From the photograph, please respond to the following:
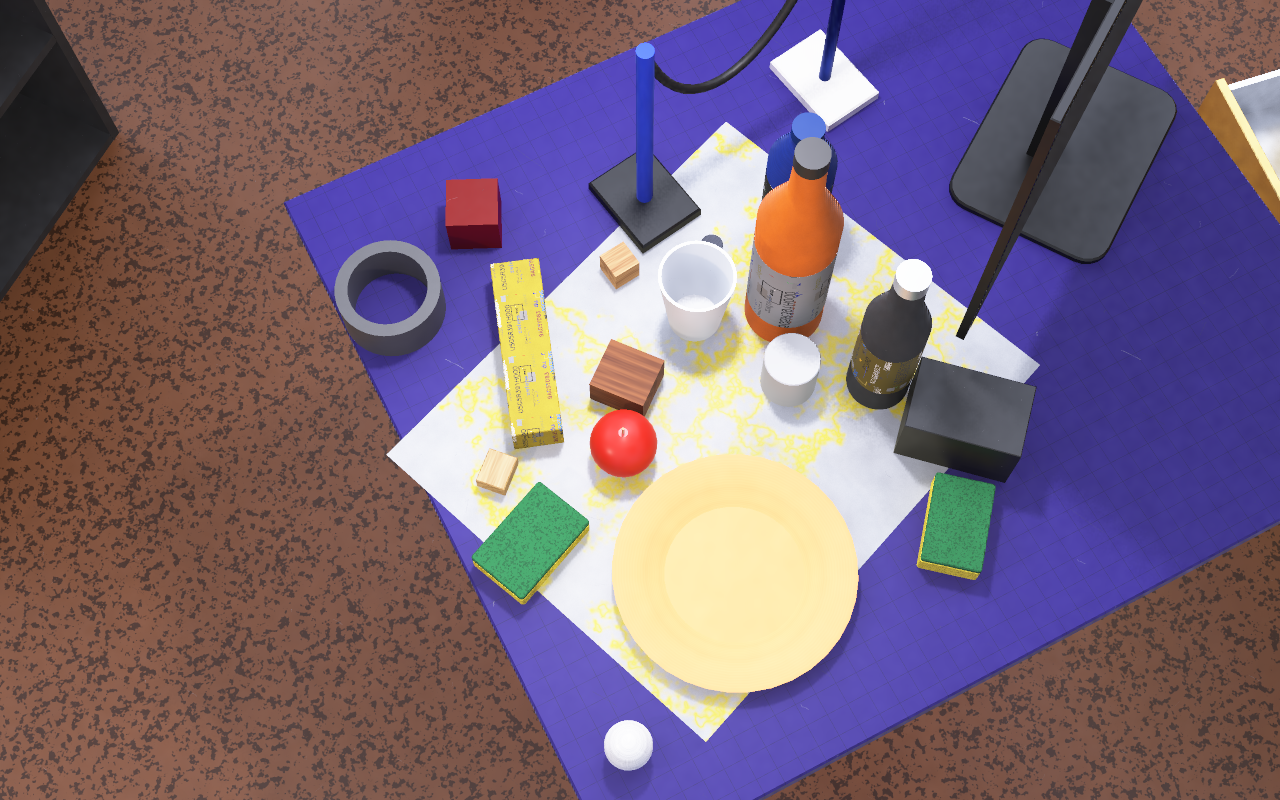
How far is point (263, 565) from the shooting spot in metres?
2.347

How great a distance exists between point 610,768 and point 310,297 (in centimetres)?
122.8

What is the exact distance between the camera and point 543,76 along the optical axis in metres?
2.638

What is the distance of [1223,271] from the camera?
164.3 cm

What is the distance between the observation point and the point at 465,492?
1560 millimetres

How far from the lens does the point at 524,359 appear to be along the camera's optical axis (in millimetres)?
1568

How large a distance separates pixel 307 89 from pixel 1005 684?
1389 mm

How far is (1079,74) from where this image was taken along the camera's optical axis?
3.774 ft

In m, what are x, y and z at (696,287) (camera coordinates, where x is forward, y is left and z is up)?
(1.618, -0.055, 0.109)

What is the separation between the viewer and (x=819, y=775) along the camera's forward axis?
2240 millimetres

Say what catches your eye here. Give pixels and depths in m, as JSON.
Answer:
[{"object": "cube", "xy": [619, 265], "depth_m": 1.615}, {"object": "bottle", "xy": [891, 339], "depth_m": 1.451}]

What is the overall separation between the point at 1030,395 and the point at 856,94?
38.1 cm

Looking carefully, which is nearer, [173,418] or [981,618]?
[981,618]

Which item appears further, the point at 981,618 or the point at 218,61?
the point at 218,61

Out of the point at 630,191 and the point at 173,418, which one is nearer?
the point at 630,191

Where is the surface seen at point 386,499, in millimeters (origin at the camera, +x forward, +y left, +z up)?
(2383, 361, -142)

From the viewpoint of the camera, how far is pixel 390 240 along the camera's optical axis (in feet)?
5.256

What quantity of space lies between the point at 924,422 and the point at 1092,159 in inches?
14.54
